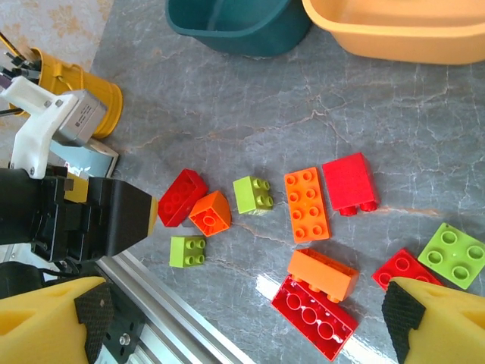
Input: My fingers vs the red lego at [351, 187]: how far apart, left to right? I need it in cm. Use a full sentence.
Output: With respect to the gripper tips, the lateral displacement of the red lego at [351, 187] is 7.9 cm to the right.
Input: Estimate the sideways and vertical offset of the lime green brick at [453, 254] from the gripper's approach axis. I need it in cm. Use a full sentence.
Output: To center the lime green brick at [453, 254] on the tool axis, the gripper moves 13.7 cm to the right and 5.6 cm down.
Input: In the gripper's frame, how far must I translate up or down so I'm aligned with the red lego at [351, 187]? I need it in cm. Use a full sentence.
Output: In gripper coordinates, the vertical correction needed to align with the red lego at [351, 187] is 3.1 cm down.
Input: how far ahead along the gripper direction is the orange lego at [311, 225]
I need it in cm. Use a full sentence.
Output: To be level with the orange lego at [311, 225], the gripper must still advance 14.5 cm.
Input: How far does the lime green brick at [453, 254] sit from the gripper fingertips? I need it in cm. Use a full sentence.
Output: Measured from the fingertips, the lime green brick at [453, 254] is 17.0 cm away.
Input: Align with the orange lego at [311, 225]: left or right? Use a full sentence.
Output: To line up with the orange lego at [311, 225], the gripper must shift right.
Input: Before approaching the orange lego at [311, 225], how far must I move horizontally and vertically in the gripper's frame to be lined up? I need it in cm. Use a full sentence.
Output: Aligning the claw with the orange lego at [311, 225] in the gripper's own frame takes 5.6 cm to the right and 7.6 cm down.
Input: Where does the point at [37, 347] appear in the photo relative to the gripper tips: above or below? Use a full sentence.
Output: In the photo, the point at [37, 347] is below the gripper tips.
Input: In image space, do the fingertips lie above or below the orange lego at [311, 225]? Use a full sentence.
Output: In the image, the fingertips are below the orange lego at [311, 225].
